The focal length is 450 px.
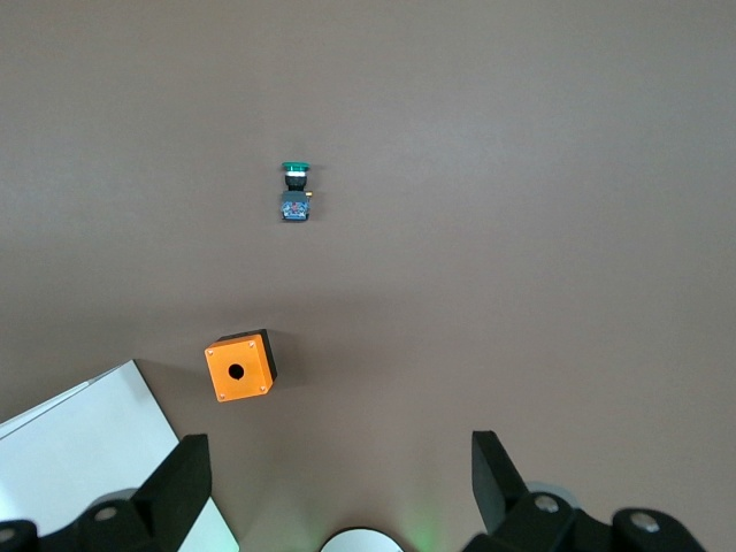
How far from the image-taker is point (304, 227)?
63.7cm

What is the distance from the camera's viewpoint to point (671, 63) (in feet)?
1.93

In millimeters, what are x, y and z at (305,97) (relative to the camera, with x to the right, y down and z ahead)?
(-90, -248, 609)

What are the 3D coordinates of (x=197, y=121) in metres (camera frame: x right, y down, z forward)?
(-0.243, -0.219, 0.618)

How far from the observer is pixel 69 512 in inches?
17.63

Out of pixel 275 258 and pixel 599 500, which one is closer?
pixel 275 258

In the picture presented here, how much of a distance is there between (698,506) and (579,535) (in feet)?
2.64

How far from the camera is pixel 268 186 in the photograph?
62.9 cm

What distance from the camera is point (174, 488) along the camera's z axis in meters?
0.12

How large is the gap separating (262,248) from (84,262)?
0.27 meters

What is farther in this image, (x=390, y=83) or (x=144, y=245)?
(x=144, y=245)

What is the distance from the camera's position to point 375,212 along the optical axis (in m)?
0.63

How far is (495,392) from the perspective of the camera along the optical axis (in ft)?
2.19

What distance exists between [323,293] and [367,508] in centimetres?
35.4

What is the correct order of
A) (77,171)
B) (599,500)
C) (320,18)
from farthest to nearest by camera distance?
(599,500), (77,171), (320,18)

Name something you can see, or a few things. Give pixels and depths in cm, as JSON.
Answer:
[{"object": "cabinet", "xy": [82, 461], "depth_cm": 49.1}]

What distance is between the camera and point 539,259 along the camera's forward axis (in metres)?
0.63

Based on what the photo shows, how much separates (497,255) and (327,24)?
1.287ft
